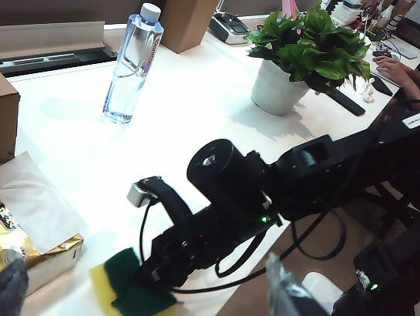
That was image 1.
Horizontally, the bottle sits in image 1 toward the left.
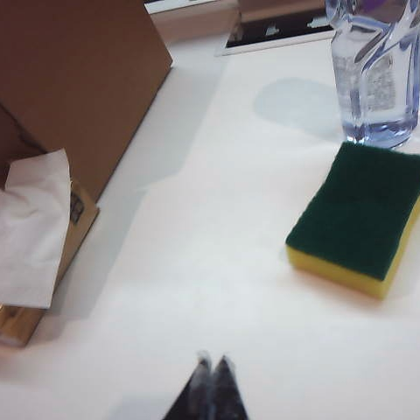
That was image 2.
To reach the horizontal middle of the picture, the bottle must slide left.
